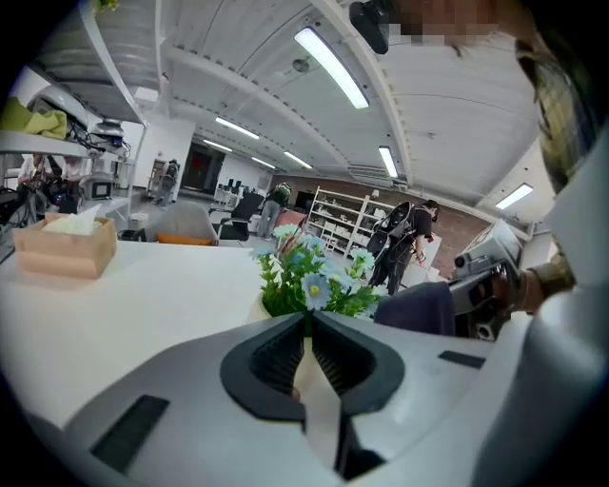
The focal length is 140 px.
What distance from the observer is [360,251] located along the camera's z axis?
0.637 ft

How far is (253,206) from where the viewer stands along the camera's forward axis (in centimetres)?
173.3

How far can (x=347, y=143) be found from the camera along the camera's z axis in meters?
3.104

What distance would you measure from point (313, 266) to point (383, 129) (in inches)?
127.34

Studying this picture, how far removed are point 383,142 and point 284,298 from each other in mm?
3608

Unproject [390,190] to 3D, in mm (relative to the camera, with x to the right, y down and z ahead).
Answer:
(2620, -1680, 4087)

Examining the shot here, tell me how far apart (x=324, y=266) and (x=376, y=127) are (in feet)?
10.640

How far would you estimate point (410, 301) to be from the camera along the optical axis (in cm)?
12.6

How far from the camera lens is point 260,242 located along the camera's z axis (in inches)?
124.13

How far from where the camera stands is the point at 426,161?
2362 mm

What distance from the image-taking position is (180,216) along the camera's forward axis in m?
0.775

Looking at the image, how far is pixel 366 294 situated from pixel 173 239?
108.9 cm

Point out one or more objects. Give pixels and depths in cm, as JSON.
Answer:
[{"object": "flower pot", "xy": [256, 309], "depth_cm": 16.6}]

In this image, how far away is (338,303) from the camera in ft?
0.525

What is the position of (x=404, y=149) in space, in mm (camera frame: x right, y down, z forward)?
(1870, -1818, 2195)
